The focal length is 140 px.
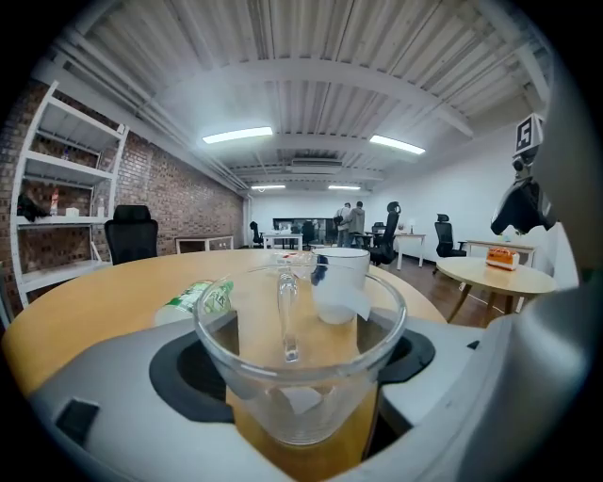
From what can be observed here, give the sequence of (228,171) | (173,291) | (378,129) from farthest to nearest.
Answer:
(228,171)
(378,129)
(173,291)

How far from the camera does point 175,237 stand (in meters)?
2.27

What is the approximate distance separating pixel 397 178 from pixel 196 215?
582.0 centimetres

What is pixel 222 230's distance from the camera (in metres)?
4.36

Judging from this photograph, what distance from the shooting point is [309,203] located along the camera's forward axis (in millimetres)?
5929

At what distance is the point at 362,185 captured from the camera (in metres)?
5.64

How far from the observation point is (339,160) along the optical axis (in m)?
3.61

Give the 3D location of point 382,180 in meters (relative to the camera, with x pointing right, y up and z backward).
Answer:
(3.008, 2.181, -4.578)

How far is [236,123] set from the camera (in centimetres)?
218.8

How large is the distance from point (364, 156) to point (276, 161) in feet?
8.51

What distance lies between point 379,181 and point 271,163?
3987 millimetres

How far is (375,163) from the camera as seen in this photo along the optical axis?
12.822 ft

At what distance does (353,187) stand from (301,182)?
2114 mm

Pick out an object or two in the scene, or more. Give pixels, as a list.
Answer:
- glass mug (301, 377)

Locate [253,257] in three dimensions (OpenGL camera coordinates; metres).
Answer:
(-0.207, -0.079, -0.607)

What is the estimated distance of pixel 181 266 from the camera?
41.4 centimetres

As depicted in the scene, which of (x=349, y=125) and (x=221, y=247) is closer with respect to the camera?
(x=349, y=125)

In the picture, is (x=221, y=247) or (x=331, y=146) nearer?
(x=331, y=146)
